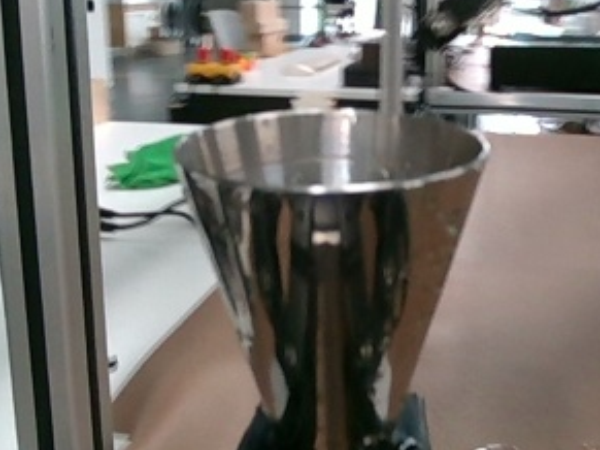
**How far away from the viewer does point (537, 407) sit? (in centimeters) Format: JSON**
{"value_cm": 55.9}

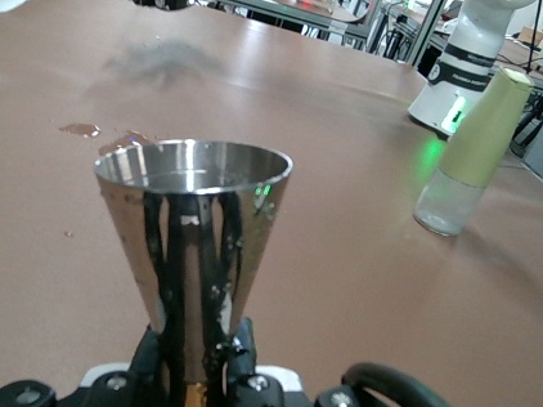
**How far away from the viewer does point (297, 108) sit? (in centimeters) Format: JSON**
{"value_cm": 102.1}

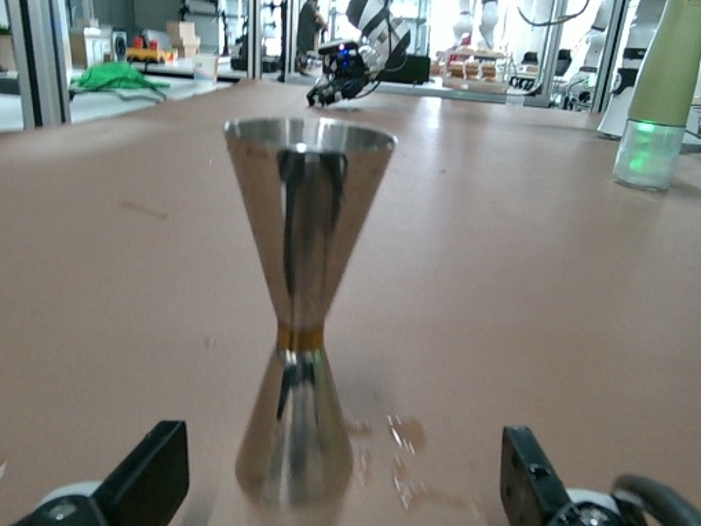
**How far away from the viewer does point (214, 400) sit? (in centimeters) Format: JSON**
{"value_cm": 22.4}

